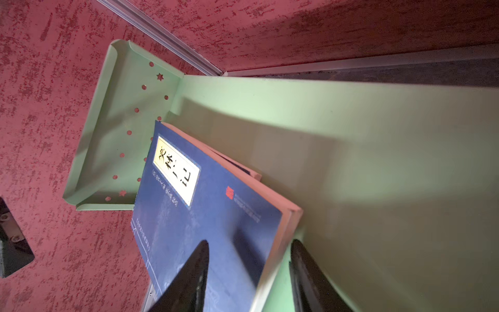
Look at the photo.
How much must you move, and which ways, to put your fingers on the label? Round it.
3 inches to the left; 0 inches up; 3 inches forward
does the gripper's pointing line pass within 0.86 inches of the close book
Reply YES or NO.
NO
